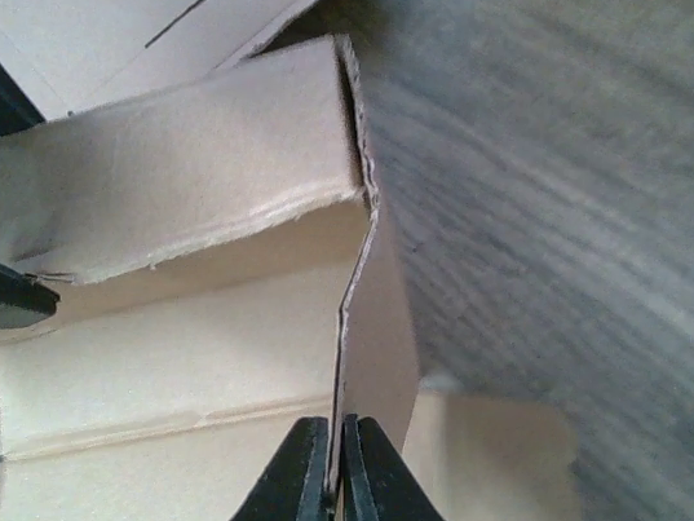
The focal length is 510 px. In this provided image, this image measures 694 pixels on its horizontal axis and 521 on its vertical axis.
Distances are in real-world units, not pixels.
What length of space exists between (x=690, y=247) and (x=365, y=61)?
168mm

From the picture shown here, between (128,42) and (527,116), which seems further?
(128,42)

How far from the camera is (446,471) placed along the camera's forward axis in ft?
0.548

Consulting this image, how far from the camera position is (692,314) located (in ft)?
0.557

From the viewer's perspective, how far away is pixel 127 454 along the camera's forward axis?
0.646ft

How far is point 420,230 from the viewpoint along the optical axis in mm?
208

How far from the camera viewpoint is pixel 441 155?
222 mm

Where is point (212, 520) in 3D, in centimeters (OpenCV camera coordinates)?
(-4.9, 9.5, 18.0)

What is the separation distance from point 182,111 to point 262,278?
102 mm

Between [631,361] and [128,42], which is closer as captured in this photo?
[631,361]

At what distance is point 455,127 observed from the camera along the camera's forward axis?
8.92 inches

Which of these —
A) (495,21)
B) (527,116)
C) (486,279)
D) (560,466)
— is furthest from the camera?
(495,21)

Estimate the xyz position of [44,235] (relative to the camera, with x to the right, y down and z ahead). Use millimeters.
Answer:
(-73, -6, 118)

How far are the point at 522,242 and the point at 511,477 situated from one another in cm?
8.5

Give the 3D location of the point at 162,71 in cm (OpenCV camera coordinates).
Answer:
(-11.0, -11.2, 29.6)

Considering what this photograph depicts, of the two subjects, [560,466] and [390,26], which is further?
[390,26]

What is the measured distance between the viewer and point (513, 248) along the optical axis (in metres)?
0.195

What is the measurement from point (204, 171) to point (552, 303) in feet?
0.433

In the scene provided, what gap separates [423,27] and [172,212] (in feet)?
0.656

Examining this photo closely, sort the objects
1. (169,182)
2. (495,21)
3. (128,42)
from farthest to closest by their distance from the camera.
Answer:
(128,42)
(495,21)
(169,182)

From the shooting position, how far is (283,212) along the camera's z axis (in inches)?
4.04

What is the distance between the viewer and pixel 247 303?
0.208 m

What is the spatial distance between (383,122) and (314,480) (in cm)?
19.5
